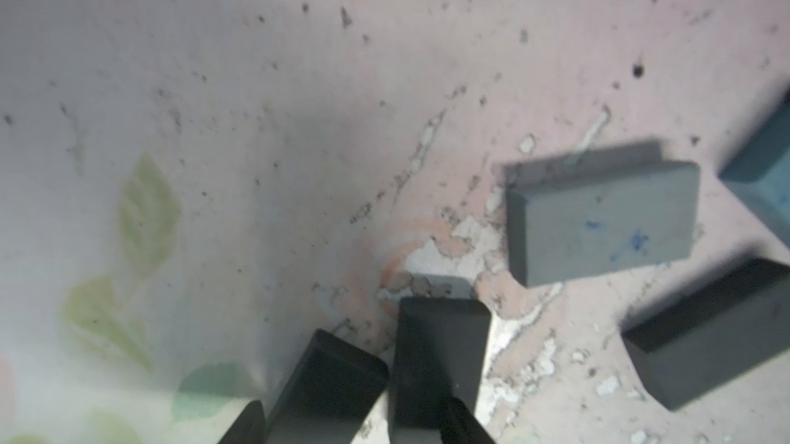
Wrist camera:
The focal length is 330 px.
Increasing the gripper's distance from the grey-blue eraser near 609,221 requires a lateral move to the left.
Horizontal move in the image needed to bring the grey-blue eraser near 609,221 to the black eraser near 336,384: left.
In this shot, the vertical image direction of the black eraser near 336,384 with respect to the grey-blue eraser near 609,221 is down.
